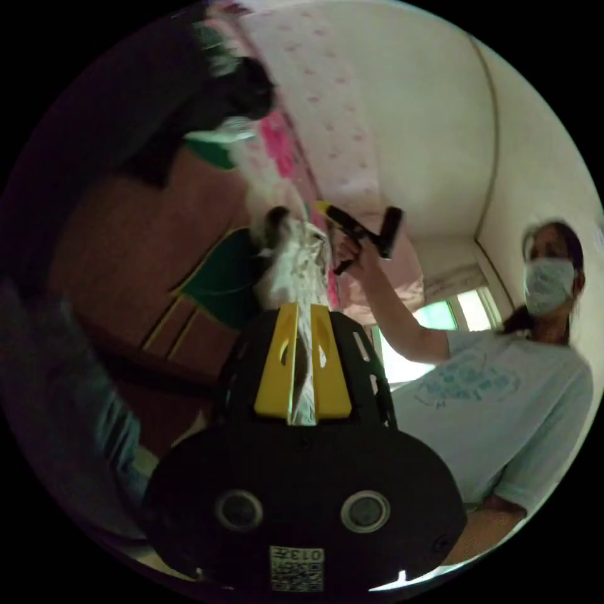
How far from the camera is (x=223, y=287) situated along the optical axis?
8.02 inches

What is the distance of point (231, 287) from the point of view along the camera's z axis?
21.6 cm

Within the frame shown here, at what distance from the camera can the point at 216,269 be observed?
7.70 inches

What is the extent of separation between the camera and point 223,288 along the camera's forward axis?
20.3 cm

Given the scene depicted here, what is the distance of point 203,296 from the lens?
17.2 cm
